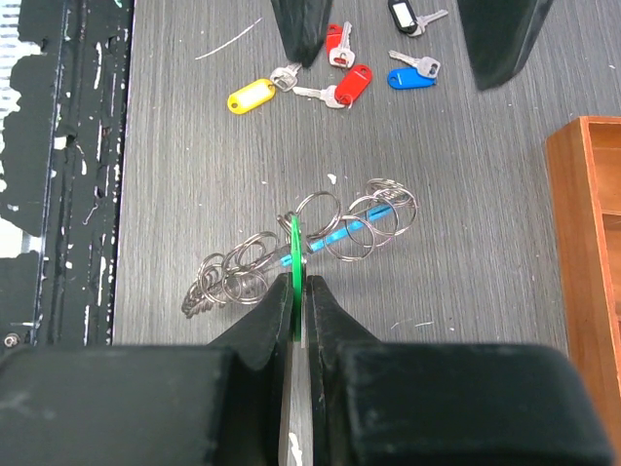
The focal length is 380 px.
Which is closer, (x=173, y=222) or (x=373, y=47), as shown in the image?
(x=173, y=222)

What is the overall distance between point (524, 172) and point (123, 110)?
387 mm

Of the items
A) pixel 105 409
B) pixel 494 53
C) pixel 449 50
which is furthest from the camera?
pixel 449 50

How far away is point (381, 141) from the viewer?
0.367 metres

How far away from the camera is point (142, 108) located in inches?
14.10

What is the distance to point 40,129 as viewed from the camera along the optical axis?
0.345 metres

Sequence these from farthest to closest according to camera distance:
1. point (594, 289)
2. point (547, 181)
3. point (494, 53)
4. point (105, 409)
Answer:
1. point (547, 181)
2. point (594, 289)
3. point (494, 53)
4. point (105, 409)

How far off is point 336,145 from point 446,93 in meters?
0.125

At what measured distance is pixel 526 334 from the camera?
33.7 centimetres

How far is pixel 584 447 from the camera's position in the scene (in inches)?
1.16

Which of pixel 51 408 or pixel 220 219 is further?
pixel 220 219

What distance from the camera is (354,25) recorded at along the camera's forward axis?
1.285ft

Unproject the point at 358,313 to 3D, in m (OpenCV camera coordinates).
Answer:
(0.041, 0.070, 0.332)

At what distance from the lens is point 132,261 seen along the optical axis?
12.92 inches

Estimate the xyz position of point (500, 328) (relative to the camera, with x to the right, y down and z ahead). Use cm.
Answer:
(16.8, 8.4, 33.7)

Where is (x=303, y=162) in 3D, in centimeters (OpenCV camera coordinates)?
(-0.6, -6.6, 35.7)

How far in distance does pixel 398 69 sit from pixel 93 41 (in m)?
0.300

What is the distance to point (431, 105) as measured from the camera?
1.241 ft

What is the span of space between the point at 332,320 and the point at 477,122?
1.143 feet

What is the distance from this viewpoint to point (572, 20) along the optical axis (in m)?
0.410

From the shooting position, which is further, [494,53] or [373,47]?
[373,47]

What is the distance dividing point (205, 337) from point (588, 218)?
335mm

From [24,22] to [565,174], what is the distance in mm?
529
